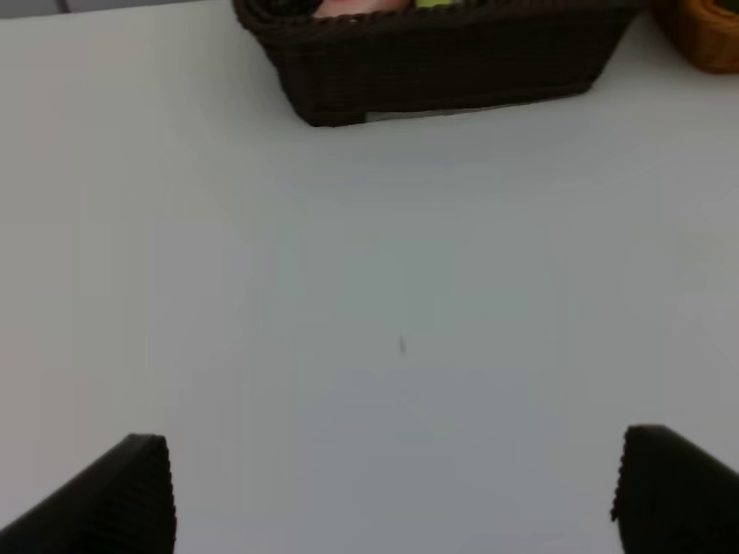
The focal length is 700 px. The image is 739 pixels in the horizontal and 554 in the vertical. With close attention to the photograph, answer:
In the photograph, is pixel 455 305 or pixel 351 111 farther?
pixel 351 111

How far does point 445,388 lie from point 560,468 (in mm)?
75

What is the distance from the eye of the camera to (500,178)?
0.499 m

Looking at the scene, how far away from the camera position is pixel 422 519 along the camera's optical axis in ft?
1.173

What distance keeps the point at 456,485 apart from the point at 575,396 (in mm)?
88

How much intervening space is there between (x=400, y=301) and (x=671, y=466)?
1.098 feet

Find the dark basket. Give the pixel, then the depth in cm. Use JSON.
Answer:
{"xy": [439, 69], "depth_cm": 49.5}

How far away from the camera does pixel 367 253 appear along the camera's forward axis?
45.9 centimetres

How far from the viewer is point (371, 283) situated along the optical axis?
0.444 meters

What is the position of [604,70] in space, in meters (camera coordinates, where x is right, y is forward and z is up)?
(0.184, 0.569, 0.169)

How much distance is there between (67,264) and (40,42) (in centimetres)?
24.1

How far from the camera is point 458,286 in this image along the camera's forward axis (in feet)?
1.453

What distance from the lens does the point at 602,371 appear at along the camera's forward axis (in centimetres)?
40.8

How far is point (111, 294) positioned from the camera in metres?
0.436

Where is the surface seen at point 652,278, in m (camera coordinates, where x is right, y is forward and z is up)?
(0.176, 0.447, 0.002)

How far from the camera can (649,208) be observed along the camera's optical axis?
1.585 ft

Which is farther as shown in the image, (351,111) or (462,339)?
(351,111)

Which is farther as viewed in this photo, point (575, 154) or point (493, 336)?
point (575, 154)
